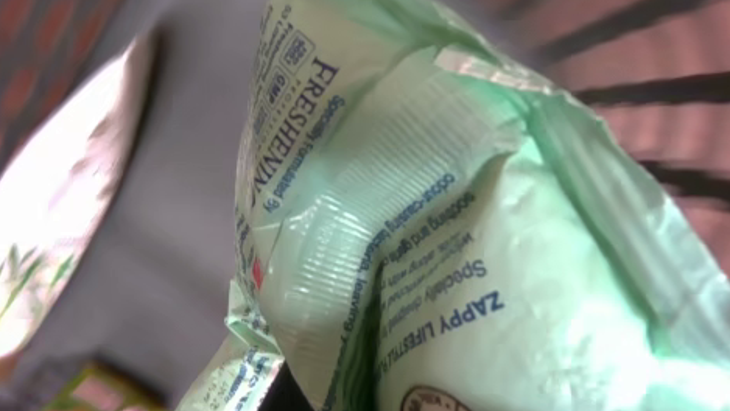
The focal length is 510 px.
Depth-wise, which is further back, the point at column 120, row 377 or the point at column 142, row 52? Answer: the point at column 120, row 377
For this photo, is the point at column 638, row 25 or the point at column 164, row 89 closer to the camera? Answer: the point at column 638, row 25
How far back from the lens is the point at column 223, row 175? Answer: 0.290 meters
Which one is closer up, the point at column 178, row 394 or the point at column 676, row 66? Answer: the point at column 676, row 66
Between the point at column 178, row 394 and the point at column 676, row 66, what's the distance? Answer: 0.312 meters
